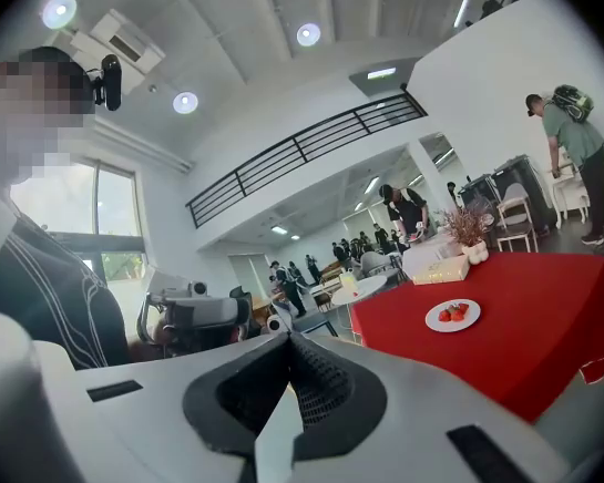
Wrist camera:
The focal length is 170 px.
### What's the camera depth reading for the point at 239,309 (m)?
0.15 m

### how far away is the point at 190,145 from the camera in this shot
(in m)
3.64 m

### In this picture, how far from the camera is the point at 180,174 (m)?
3.76 m

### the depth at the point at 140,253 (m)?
2.37 m

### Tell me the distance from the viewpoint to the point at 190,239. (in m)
3.39 m

